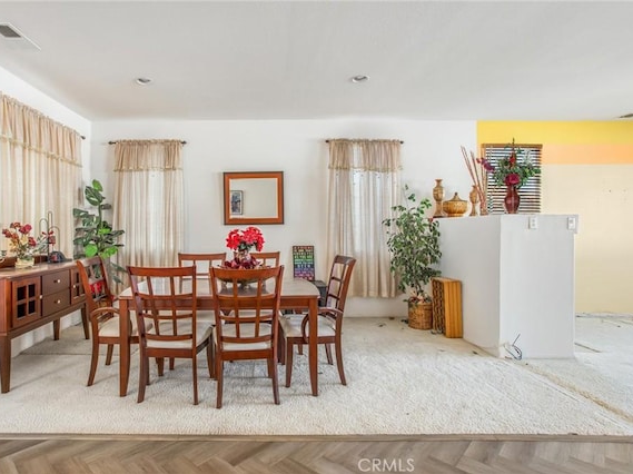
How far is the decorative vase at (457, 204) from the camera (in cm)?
425.8
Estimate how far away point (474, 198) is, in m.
4.25
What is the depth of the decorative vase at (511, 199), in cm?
337.7
